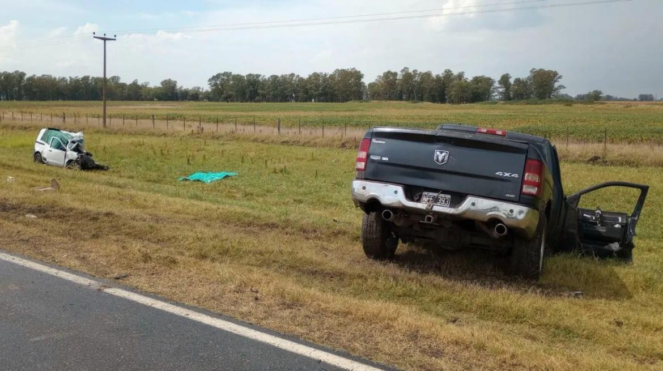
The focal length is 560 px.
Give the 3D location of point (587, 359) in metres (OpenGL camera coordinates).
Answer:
(1.79, -1.22, -3.95)

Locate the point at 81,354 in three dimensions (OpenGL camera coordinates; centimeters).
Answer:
(-174, -117, -392)

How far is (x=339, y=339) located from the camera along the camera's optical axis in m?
4.22

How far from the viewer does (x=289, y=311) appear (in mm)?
4762

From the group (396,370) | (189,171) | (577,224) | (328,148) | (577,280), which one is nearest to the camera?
(396,370)

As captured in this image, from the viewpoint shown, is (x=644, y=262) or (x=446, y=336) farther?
(x=644, y=262)

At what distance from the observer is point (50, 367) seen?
12.2 feet

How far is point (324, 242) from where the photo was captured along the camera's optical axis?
7.99 meters

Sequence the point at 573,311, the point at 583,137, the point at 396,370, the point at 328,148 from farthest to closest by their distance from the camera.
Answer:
the point at 583,137
the point at 328,148
the point at 573,311
the point at 396,370

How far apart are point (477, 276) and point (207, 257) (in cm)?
316

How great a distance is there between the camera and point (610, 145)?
2320cm

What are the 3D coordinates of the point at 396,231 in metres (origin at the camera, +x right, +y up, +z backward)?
(0.78, -0.55, -6.73)

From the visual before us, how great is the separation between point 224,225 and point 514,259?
4.55m

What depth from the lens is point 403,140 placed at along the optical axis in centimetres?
616

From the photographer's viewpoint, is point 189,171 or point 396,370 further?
point 189,171

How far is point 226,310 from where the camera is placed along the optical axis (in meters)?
4.76

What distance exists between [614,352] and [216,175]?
1441 centimetres

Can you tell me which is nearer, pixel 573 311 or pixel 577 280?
pixel 573 311

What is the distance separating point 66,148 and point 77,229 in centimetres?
1270

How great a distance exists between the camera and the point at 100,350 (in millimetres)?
3990

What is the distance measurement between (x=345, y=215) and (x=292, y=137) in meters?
18.5

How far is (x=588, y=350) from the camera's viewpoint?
4324 millimetres

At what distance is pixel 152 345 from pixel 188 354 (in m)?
0.32
